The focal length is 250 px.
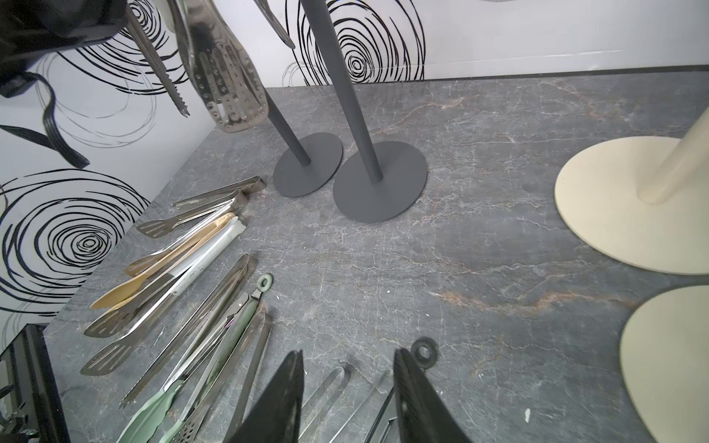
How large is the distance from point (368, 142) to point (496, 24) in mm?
265

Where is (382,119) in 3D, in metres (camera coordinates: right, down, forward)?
(0.061, -0.165, 0.432)

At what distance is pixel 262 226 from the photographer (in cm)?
41.4

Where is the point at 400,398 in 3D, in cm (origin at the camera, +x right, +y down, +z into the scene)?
(1.8, 5.6, 8.3)

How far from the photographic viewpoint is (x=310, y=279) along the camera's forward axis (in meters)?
0.329

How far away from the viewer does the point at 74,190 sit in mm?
548

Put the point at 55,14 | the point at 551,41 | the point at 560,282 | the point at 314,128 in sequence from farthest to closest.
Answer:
the point at 314,128, the point at 551,41, the point at 560,282, the point at 55,14

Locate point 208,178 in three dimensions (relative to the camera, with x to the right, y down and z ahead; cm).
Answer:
(-31.1, -8.9, 55.8)

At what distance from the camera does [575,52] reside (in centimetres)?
34.0

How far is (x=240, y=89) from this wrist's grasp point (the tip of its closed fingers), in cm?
18.5

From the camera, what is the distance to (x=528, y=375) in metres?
0.203

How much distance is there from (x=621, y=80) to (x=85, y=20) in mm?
512

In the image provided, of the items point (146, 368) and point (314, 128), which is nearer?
point (146, 368)

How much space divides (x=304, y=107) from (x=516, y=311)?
51.8cm

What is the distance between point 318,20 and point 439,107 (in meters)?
0.254

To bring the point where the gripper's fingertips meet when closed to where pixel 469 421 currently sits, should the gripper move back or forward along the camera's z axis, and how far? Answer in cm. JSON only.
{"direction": "forward", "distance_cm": 10.8}

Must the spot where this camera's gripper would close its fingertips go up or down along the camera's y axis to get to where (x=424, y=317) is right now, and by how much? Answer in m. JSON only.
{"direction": "down", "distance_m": 0.042}

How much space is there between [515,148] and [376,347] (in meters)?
0.277

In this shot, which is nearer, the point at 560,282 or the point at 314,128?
the point at 560,282

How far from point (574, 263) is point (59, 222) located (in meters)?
0.897

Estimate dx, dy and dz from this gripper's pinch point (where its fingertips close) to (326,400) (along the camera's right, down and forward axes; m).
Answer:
(-0.021, 0.118, 0.154)

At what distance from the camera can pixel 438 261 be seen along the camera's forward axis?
0.905 feet

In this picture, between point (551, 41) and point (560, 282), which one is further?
point (551, 41)

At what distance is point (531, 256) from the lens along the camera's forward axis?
9.62 inches

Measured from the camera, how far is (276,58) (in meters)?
0.622

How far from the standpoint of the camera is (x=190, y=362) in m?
0.312

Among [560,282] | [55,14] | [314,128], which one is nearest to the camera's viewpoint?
[55,14]
